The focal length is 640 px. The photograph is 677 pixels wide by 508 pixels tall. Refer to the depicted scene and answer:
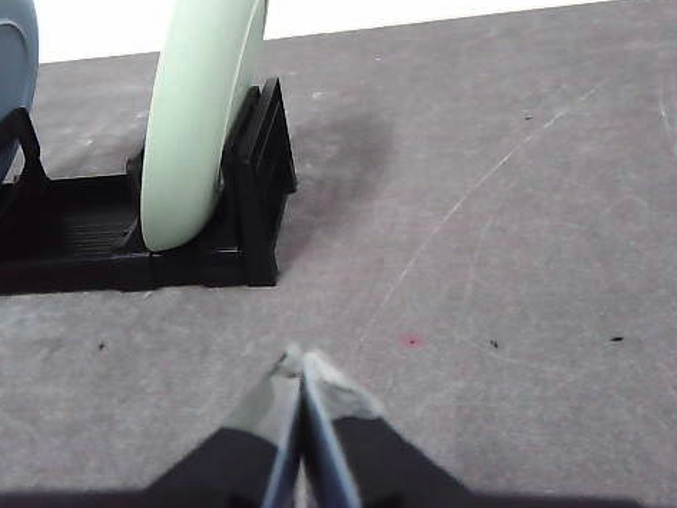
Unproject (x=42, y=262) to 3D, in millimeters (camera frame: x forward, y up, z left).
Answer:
(366, -5, 171)

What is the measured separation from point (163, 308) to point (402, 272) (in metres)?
0.13

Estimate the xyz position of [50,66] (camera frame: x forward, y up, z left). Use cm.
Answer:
(77.1, 22.9, 35.1)

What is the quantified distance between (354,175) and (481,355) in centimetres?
19.3

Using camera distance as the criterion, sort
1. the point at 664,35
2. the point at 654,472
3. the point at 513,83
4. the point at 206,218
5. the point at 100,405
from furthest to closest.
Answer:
the point at 664,35 → the point at 513,83 → the point at 206,218 → the point at 100,405 → the point at 654,472

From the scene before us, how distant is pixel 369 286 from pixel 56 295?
7.27 inches

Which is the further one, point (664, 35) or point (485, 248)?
point (664, 35)

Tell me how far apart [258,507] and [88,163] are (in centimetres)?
50.1

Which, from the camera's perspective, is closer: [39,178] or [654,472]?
[654,472]

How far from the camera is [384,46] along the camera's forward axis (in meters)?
0.67

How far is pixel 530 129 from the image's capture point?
47.6 centimetres

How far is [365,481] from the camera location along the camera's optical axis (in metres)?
0.08

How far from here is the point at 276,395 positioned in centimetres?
10.7

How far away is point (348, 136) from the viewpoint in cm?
50.6

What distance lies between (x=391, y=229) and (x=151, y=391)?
17.0cm

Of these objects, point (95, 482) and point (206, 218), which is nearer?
point (95, 482)

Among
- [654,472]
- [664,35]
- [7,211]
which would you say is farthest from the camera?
[664,35]

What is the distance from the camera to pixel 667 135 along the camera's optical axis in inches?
17.52

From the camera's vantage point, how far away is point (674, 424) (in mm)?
257

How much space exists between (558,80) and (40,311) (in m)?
0.43

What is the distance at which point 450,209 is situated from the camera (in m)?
0.40

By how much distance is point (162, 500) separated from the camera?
0.06 metres

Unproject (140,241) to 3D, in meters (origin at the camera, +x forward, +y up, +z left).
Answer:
(0.364, 0.007, 0.113)
